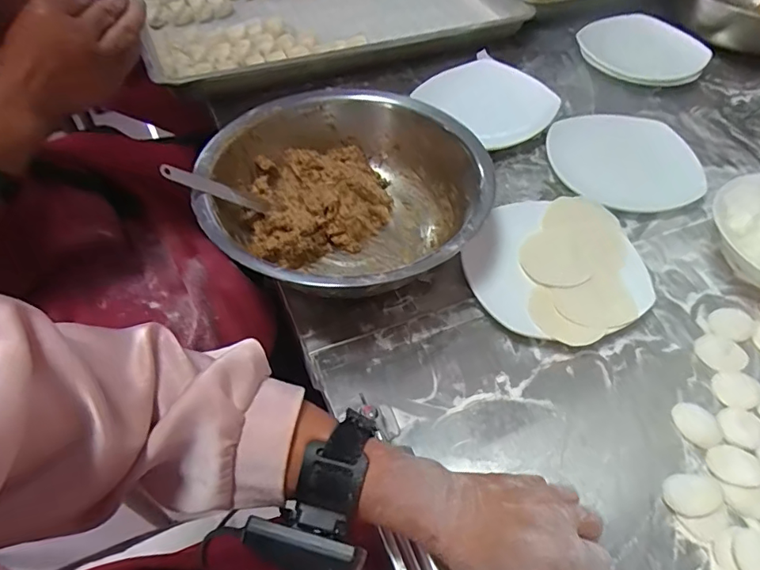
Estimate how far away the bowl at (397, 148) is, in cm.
53.3
